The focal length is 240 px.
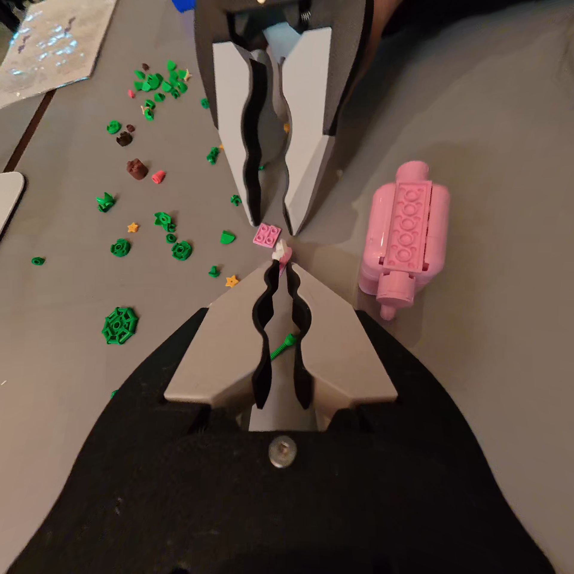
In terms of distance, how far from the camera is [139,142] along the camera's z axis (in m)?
0.25

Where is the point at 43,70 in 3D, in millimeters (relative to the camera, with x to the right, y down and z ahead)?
(-358, -319, 354)

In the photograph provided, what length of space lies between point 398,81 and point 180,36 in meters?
0.28

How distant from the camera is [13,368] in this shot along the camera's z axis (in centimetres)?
19.9

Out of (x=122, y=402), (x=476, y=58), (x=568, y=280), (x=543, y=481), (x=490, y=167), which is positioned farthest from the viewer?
(x=476, y=58)

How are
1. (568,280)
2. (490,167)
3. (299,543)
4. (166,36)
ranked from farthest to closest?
(166,36) → (490,167) → (568,280) → (299,543)

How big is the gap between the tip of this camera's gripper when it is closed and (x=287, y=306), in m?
0.03

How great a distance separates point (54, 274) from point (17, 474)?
15.4 centimetres

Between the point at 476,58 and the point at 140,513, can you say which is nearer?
the point at 140,513

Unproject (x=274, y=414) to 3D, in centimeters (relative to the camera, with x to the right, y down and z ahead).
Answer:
(-0.7, 7.6, 14.4)

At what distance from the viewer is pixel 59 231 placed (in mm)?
239

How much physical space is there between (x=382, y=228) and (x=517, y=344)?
9.7 cm

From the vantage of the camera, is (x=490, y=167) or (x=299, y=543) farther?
(x=490, y=167)

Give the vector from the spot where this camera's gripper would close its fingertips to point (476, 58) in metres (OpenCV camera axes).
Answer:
(0.149, -0.165, 0.037)

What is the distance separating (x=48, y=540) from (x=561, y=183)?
258 mm

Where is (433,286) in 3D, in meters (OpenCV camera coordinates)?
(0.089, 0.000, 0.146)

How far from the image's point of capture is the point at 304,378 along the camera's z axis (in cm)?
7.2

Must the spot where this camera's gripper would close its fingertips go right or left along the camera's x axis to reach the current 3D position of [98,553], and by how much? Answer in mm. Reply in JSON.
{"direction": "left", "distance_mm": 30}

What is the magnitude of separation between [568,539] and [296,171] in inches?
8.39

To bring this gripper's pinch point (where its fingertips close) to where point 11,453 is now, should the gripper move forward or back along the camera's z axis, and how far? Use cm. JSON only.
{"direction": "forward", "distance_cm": 2.2}

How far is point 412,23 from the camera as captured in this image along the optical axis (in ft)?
0.70

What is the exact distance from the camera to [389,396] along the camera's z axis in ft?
0.21

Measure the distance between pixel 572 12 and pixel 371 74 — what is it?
5.82 inches

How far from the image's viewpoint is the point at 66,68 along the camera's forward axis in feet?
1.11

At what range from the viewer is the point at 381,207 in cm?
11.7

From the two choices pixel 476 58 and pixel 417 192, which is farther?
pixel 476 58

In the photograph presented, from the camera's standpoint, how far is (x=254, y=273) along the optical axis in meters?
0.12
